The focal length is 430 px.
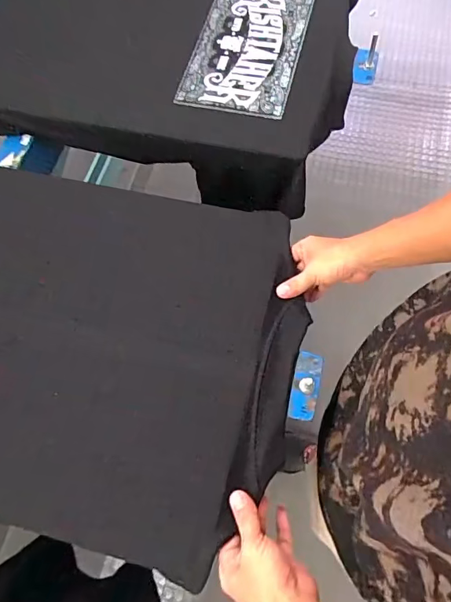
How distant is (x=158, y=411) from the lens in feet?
1.72

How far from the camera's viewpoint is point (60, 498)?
0.51 metres

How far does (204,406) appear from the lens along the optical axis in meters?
0.52

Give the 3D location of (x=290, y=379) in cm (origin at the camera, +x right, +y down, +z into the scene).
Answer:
(8.1, 8.8, 51.7)

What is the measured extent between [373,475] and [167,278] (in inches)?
13.27

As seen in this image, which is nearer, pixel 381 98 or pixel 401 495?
pixel 401 495

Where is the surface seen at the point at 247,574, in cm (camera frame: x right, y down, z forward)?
(2.6, 25.1, 44.7)

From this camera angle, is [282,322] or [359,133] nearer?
[282,322]

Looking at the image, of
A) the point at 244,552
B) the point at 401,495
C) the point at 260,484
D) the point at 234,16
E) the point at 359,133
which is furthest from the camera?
the point at 359,133

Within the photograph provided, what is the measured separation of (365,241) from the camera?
46.1cm

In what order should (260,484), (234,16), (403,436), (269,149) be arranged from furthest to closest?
(234,16) > (269,149) > (260,484) > (403,436)

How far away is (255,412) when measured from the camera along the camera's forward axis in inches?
20.21

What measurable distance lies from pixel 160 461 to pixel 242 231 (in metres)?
0.29

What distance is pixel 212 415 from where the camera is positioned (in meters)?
0.52

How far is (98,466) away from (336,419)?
280 mm

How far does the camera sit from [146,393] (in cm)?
52.6

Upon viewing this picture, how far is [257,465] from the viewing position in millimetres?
502

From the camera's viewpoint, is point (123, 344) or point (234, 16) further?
point (234, 16)

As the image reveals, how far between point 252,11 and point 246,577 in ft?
2.52

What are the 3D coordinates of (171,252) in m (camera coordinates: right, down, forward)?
(-0.068, -0.067, 0.568)

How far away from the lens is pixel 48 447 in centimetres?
52.6

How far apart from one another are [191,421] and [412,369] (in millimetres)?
277

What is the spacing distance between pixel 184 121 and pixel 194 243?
0.20 metres
